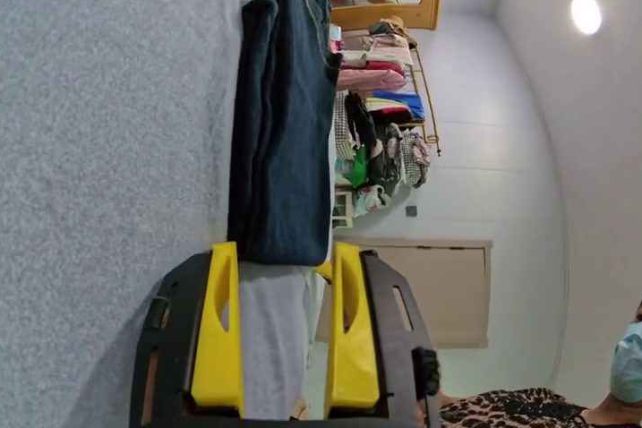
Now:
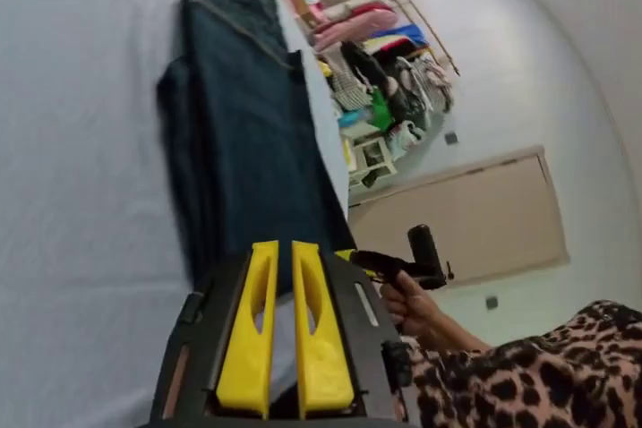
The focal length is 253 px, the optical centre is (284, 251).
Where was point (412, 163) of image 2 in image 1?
[368, 223]
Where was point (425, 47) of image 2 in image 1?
[420, 122]
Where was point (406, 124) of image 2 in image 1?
[377, 187]
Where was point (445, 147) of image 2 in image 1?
[403, 218]
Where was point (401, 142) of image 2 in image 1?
[366, 203]
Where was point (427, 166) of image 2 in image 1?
[381, 231]
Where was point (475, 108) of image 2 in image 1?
[443, 191]
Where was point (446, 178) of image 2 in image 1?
[395, 246]
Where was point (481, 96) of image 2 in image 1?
[452, 181]
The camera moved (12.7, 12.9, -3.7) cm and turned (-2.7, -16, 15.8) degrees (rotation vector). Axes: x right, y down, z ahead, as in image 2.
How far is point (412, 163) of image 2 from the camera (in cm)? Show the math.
In image 1: (368, 223)
Lens distortion: too large to triangulate
Depth by eye ≈ 207.1 cm
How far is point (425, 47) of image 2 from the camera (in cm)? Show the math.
In image 1: (420, 122)
Lens distortion: too large to triangulate
Depth by eye ≈ 151.8 cm
